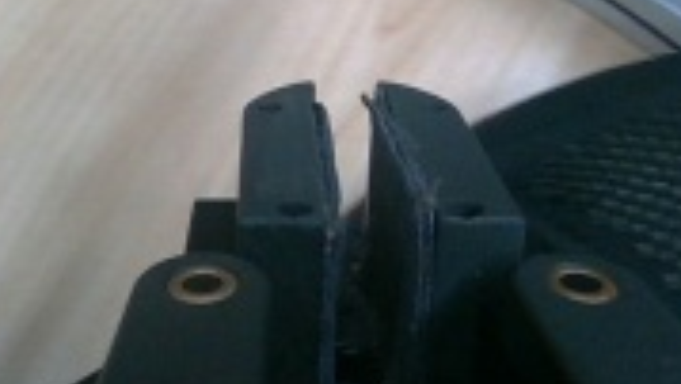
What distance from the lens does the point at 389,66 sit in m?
0.226

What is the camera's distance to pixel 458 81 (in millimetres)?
228

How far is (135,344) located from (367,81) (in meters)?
0.165

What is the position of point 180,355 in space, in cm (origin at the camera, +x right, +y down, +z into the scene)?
(-1.3, 1.3, 6.5)

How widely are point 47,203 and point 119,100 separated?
3.3 centimetres

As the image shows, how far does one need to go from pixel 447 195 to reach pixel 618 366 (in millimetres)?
25

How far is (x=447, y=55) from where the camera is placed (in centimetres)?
23.0

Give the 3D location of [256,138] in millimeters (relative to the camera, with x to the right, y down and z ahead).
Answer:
(-10, -6, 97)

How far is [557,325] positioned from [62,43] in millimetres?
179

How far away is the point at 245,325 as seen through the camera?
6.9 centimetres

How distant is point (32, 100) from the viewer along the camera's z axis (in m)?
0.209

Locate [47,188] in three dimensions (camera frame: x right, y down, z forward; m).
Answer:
(-0.074, -0.001, 0.203)

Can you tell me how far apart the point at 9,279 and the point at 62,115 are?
0.144 feet

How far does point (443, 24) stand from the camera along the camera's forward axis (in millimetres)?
232

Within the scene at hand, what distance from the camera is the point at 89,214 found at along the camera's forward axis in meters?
0.203

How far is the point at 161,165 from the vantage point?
209 millimetres

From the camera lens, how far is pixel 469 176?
0.089m

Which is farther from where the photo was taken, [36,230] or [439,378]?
[36,230]

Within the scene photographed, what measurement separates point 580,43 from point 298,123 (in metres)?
0.158

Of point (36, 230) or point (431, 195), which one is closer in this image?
point (431, 195)
